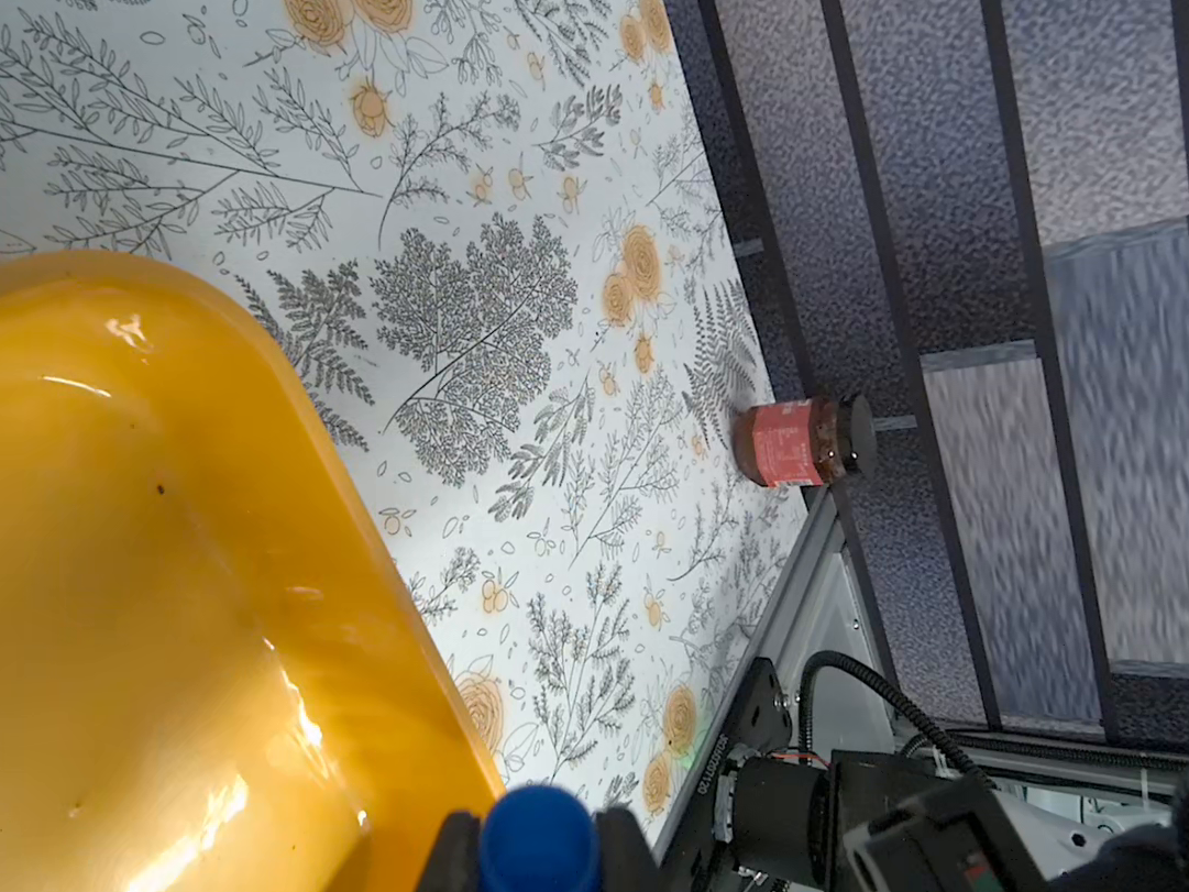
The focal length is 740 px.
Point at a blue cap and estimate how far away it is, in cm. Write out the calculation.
Location: (535, 834)
Endpoints: (478, 876), (598, 880)
Size in the image = √((598 − 478)² + (880 − 876)²) = 120 px
Actual size ≈ 1.3 cm
Distance = focal length × actual size / size in the image = 740 × 1.3 / 120 = 8.0 cm
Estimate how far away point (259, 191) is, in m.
0.267
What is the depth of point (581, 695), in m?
0.381
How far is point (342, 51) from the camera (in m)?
0.303
